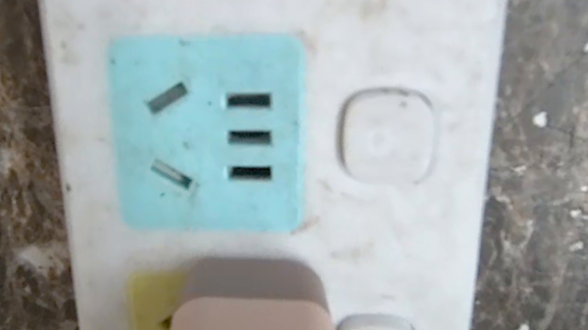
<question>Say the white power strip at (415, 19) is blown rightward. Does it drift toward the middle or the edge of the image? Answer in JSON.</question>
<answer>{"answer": "the edge"}</answer>
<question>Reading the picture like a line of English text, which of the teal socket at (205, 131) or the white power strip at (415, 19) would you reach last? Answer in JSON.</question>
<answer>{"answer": "the white power strip"}</answer>
